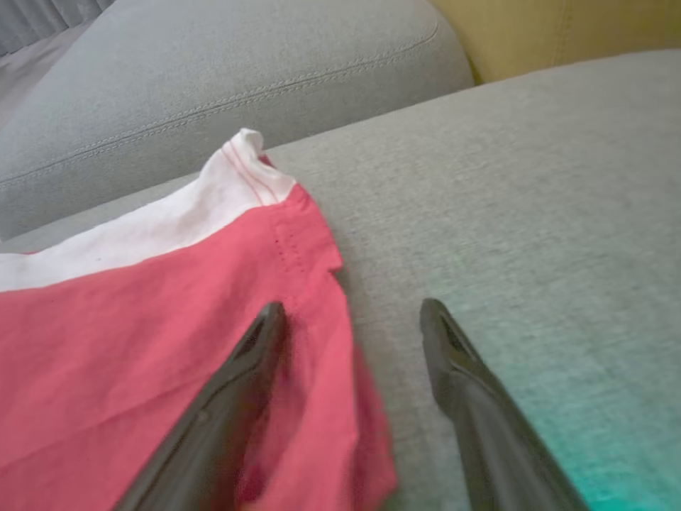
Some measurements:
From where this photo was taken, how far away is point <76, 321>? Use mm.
Estimated at 122 mm.
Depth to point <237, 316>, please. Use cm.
It's about 11.2 cm away.
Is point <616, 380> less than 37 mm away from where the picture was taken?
no
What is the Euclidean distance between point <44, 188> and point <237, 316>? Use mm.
About 372 mm.
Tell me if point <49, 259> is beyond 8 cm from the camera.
yes
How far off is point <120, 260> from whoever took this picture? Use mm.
It's about 142 mm away.
